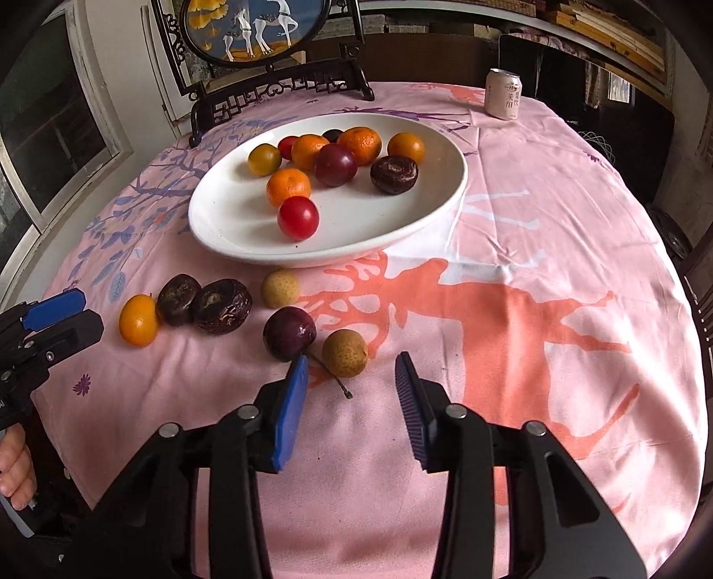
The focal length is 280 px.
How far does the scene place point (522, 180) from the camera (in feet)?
0.763

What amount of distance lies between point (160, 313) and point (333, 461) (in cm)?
15.6

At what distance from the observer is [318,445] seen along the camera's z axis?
123mm

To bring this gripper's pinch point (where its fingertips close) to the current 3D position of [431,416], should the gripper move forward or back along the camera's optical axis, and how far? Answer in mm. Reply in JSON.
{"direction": "back", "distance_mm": 56}

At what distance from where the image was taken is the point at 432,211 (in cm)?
16.2

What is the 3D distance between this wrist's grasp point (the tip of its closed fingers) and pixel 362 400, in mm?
22

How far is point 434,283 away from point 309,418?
4.44 inches

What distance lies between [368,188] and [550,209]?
17.7 cm

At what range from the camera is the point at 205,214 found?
0.715 ft

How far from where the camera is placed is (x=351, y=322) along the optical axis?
0.165 meters

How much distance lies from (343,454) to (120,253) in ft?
1.132

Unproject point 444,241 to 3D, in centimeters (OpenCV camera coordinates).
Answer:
(6.8, -3.7, 19.4)

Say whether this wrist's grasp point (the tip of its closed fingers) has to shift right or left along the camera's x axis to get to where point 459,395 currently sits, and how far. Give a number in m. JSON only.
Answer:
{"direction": "right", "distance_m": 0.054}

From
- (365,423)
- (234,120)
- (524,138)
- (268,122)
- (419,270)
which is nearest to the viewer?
(365,423)

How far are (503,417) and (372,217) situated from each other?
6.57 inches

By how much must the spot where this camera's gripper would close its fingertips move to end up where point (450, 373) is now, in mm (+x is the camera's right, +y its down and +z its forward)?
(51, 7, 6)

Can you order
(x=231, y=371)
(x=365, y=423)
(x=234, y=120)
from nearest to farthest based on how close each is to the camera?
(x=365, y=423) → (x=231, y=371) → (x=234, y=120)

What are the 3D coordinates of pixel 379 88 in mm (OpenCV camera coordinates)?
(61, -465, 503)

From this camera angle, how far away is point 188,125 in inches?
45.09

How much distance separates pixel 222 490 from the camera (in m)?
0.045

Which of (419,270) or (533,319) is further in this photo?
(419,270)

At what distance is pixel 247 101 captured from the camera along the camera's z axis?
0.462 meters

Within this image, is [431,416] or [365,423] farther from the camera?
[365,423]

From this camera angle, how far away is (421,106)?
0.392m

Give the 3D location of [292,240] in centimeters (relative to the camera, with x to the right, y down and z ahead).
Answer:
(-4.6, -3.8, 20.3)

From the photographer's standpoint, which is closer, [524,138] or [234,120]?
[524,138]

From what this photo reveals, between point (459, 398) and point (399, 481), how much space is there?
0.052m
